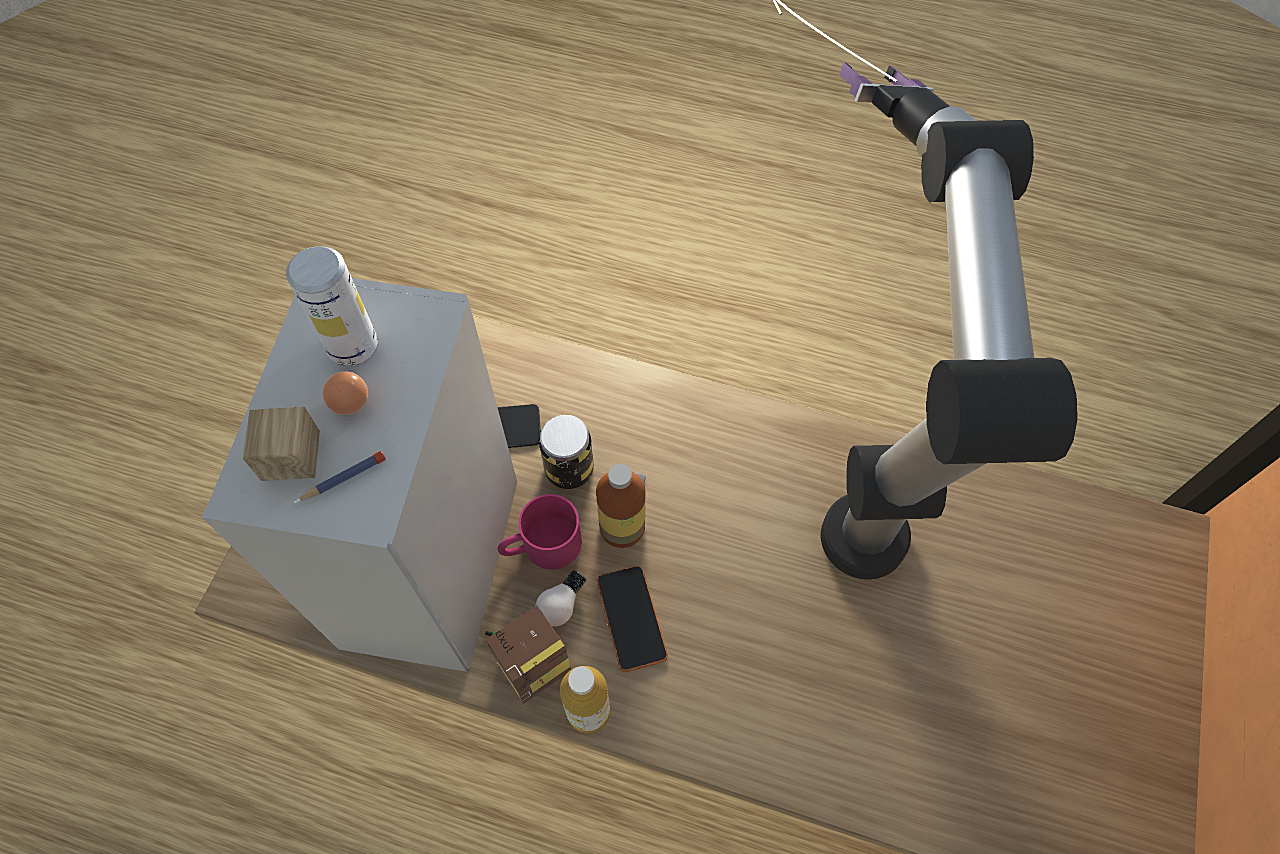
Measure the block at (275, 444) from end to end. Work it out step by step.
True size ≈ 6.3 cm
Edges: (245, 444), (317, 444)
Size in pixels = 317 - 245 = 72 px
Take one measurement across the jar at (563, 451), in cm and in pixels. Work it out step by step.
True size ≈ 7.0 cm
Edges: (541, 454), (591, 449)
Size in pixels = sqrt((591 - 541)^2 + (454 - 449)^2) = 50 px
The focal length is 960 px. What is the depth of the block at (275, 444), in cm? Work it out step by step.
Distance = focal length * true size / size in pixels = 960 * 6.3 / 72 = 84.0 cm
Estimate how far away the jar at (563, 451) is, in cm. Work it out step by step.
Distance = focal length * true size / size in pixels = 960 * 7.0 / 50 = 134.4 cm
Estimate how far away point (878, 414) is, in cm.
238.0
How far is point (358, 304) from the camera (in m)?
0.927
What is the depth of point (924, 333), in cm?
249.2
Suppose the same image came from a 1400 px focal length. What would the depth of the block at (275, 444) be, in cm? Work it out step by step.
Distance = focal length * true size / size in pixels = 1400 * 6.3 / 72 = 122.5 cm
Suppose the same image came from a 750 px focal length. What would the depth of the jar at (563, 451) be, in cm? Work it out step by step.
Distance = focal length * true size / size in pixels = 750 * 7.0 / 50 = 105.0 cm
